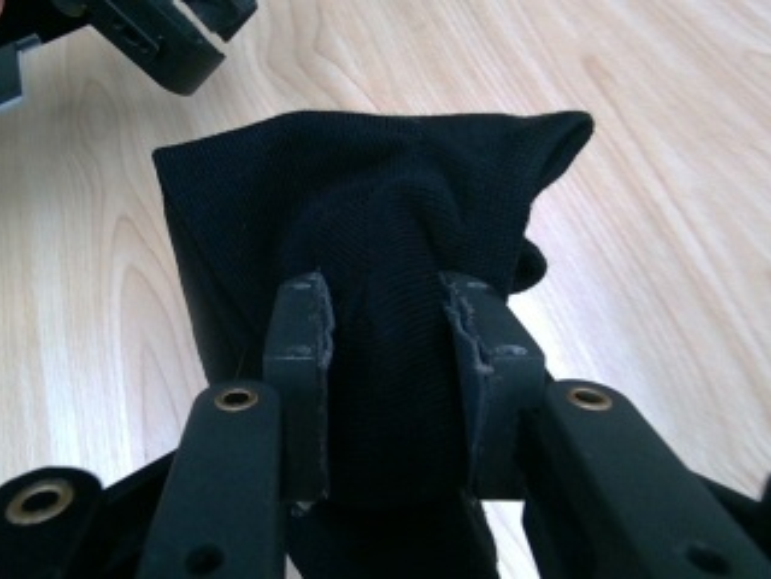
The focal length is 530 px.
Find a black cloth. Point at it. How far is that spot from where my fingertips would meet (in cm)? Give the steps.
Where the fingertips would meet: at (380, 319), depth ≈ 11.2 cm
Black cloth: at (369, 199), depth ≈ 9.7 cm
Forward = object depth - fingertip depth = 9.7 - 11.2 = -1.5 cm
Right of the fingertips ≈ -0.3 cm
Down from the fingertips ≈ -2.3 cm
Straight-line distance = √(forward² + right² + down²) = √((-1.5)² + (-0.3)² + (-2.3)²) = 2.8 cm
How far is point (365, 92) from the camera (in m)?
0.247
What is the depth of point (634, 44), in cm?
23.1
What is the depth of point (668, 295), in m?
0.185
